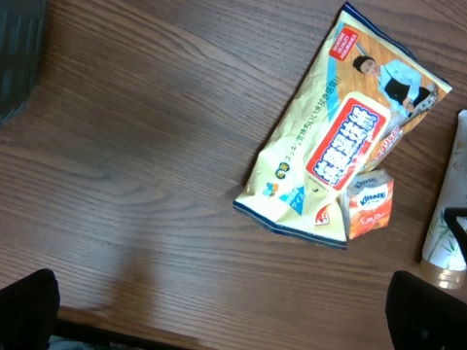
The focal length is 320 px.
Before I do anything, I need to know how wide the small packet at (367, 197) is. 5.3 centimetres.
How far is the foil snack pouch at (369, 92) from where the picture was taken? 32.1 centimetres.
